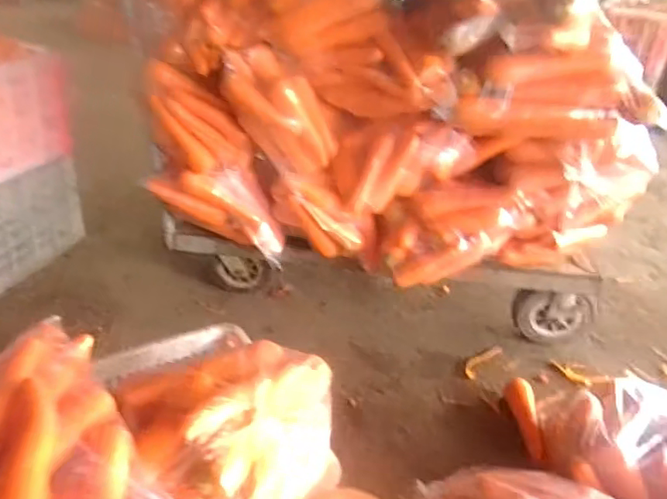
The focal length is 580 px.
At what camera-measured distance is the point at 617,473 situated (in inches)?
37.68

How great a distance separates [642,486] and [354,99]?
80.3 centimetres

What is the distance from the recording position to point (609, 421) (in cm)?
98.3

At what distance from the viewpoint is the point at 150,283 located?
1.457 meters

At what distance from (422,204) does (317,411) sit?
2.061 ft

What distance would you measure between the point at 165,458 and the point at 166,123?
0.789 m

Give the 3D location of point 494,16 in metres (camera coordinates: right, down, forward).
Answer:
(0.258, -0.379, 0.954)

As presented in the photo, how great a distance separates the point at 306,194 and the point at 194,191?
0.246 meters

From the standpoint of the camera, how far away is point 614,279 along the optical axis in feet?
6.161

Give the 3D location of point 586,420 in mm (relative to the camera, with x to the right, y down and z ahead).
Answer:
(400, 272, 991)

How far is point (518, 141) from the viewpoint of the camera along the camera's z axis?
115.2 centimetres

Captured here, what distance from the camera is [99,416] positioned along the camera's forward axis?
601 mm

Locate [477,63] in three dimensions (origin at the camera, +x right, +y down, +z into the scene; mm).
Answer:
(255, -336, 1056)

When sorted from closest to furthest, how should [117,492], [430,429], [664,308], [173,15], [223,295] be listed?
[117,492], [173,15], [430,429], [223,295], [664,308]

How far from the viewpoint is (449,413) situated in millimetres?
1309

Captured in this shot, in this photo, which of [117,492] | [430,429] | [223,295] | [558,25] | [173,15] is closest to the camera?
[117,492]

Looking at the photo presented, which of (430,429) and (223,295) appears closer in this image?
(430,429)

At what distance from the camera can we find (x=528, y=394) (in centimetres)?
129.0

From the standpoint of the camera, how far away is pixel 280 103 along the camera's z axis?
3.671 feet

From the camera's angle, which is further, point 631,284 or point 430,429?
point 631,284

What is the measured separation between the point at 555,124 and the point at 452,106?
20.0cm

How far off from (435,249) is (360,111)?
329 mm
